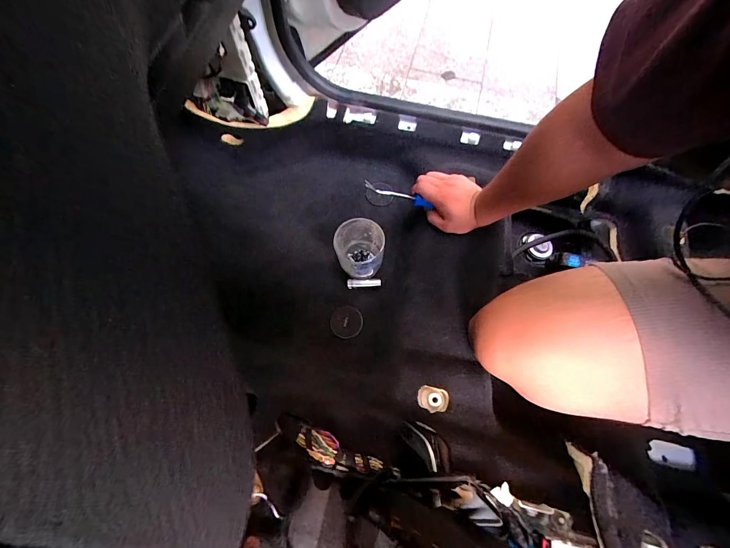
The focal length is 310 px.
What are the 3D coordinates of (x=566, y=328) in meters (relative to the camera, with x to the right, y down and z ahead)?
(0.257, 0.070, 0.397)

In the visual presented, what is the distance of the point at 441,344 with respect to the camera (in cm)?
52.4

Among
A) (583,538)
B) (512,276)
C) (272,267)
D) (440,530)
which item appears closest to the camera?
(440,530)

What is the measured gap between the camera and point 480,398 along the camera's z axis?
0.487 metres

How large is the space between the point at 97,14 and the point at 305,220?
47.3 cm

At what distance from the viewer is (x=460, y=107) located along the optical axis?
1.268 m

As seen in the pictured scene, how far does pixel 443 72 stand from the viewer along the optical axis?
1.329m

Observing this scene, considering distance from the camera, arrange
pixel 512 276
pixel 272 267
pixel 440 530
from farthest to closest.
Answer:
pixel 272 267
pixel 512 276
pixel 440 530

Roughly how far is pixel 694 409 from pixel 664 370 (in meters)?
0.062

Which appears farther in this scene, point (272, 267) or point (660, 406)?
point (272, 267)

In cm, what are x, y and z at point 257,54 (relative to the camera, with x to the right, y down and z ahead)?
(-20.0, -41.0, 58.2)

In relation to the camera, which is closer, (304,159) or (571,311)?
(571,311)

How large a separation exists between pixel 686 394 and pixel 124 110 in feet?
3.189

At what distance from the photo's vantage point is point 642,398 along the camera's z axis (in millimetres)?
370

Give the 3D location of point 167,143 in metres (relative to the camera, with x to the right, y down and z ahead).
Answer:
(-0.408, -0.270, 0.644)

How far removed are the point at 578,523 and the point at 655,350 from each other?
245 mm

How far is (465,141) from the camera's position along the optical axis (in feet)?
2.212

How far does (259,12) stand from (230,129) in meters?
0.213

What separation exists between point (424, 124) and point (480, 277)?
359 millimetres

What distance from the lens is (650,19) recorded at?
0.871 ft

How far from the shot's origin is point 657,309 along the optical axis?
0.365 metres

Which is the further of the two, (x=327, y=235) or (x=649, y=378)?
(x=327, y=235)

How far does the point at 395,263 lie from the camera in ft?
2.022
